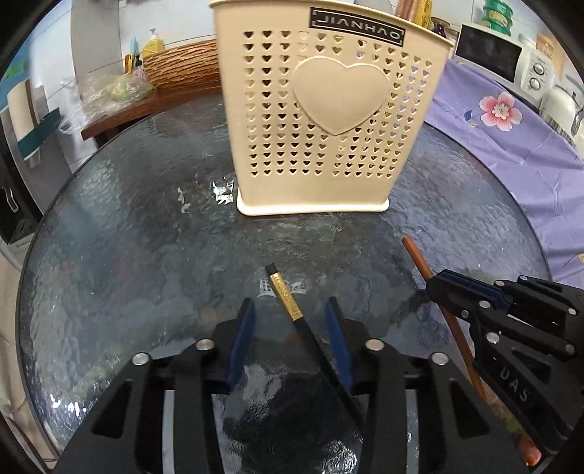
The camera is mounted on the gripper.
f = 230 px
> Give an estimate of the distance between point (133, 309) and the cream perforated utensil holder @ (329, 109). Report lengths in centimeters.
17.9 centimeters
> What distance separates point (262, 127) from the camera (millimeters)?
119 millimeters
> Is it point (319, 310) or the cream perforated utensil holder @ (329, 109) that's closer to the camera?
the cream perforated utensil holder @ (329, 109)
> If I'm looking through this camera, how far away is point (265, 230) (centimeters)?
16.9 centimeters
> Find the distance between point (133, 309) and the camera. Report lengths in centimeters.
12.2 centimeters
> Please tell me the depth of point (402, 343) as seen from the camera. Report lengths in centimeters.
11.9 centimeters
